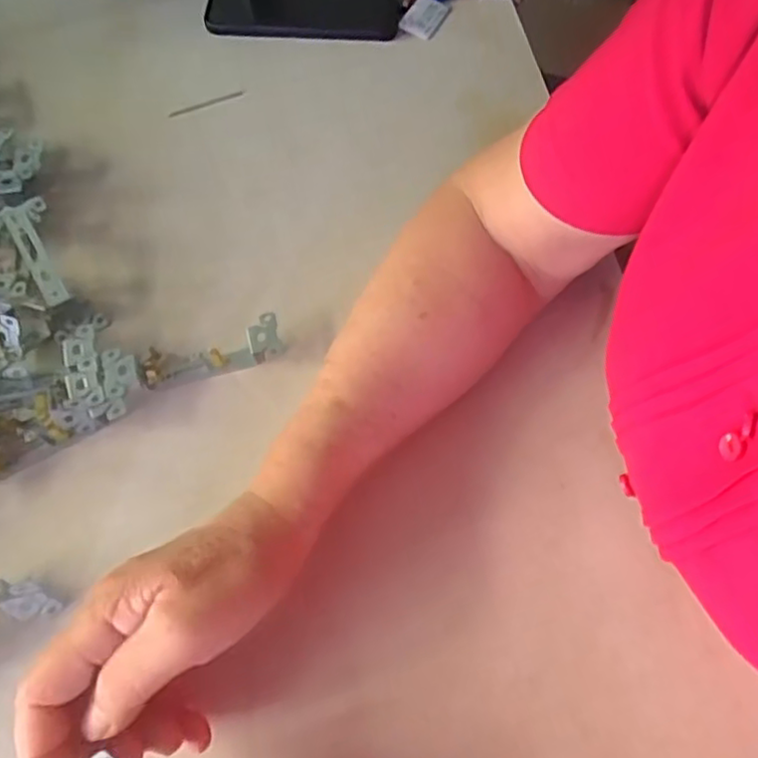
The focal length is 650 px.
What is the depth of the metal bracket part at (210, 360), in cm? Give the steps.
Edges: (138, 378), (279, 334)
Real span ≈ 9.4 cm
Apparent span = √((279 − 138)² + (378 − 334)²) = 148 px
Depth = focal length × real span ÷ apparent span = 650 × 9.4 ÷ 148 = 41.3 cm
